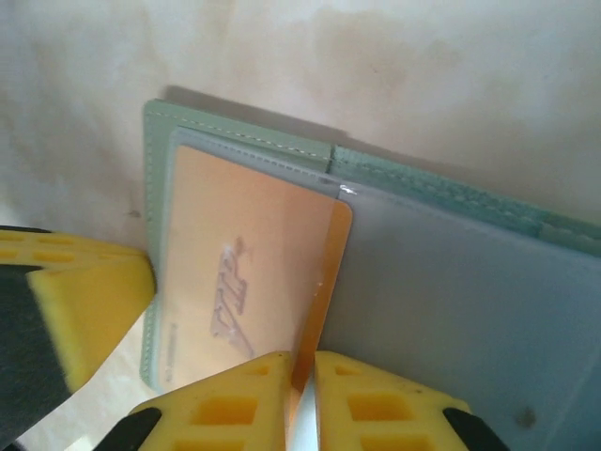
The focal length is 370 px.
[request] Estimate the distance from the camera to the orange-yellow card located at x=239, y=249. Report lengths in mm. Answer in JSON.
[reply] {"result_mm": 99}
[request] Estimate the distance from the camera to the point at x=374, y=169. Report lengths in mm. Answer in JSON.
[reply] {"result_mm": 80}
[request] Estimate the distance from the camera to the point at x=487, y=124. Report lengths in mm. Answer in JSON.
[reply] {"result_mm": 70}
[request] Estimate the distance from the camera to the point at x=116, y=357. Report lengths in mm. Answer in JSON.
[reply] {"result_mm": 153}
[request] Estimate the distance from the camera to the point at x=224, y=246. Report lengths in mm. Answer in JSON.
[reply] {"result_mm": 101}
